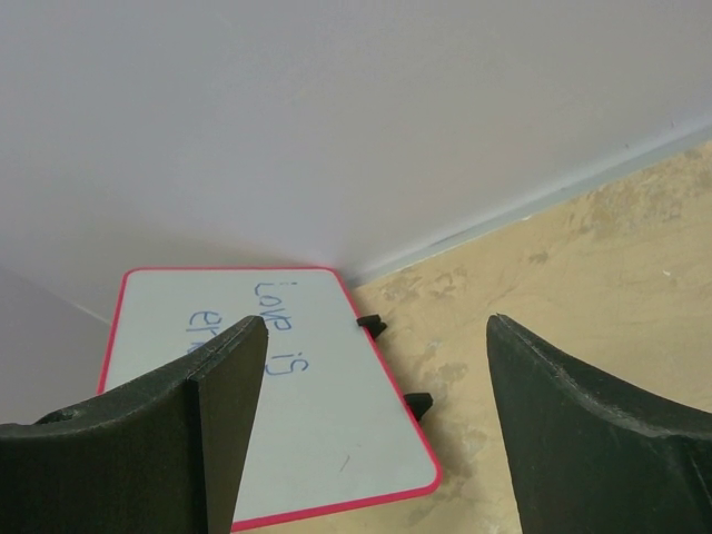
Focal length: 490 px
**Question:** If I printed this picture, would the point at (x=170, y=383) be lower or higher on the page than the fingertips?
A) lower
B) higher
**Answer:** A)

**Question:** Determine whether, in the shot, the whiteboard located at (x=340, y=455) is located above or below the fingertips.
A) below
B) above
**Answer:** A)

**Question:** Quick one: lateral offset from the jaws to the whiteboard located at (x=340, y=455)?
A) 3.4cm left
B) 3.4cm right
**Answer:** A)

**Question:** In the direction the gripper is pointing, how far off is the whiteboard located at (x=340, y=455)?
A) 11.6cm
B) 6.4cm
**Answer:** B)

